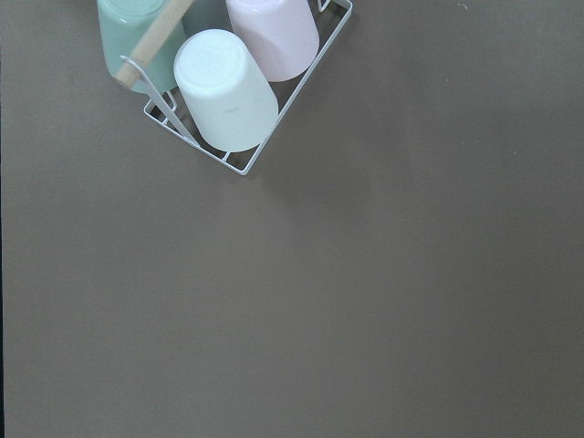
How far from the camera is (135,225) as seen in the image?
1.511 feet

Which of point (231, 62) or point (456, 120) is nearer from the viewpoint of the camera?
point (231, 62)

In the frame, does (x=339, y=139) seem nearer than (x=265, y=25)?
No

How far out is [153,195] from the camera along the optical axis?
46.4cm

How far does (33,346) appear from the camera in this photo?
447mm

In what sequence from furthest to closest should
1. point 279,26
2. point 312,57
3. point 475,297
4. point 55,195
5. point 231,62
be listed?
point 55,195
point 475,297
point 312,57
point 279,26
point 231,62

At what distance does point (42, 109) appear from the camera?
482mm

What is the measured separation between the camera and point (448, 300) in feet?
1.440

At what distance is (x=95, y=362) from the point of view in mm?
442

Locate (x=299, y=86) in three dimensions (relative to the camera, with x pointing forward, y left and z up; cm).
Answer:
(47.2, -0.8, 15.0)

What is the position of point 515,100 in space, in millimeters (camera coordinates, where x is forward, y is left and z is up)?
(465, -244, 132)

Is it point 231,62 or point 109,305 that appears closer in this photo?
point 231,62

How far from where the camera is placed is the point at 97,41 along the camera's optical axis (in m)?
0.491

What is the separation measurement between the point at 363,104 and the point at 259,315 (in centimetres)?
25.6

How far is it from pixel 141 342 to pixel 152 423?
0.082 metres

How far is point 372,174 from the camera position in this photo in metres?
0.459

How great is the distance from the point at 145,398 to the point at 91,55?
0.386 metres

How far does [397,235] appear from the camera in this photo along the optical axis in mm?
450

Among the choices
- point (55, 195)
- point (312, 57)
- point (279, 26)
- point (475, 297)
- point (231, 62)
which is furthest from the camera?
point (55, 195)

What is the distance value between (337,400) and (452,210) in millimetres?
230

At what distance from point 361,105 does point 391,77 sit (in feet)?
0.155

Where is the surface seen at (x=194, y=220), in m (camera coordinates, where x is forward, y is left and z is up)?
(0.459, 0.106, 0.001)

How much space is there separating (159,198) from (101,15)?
0.638ft
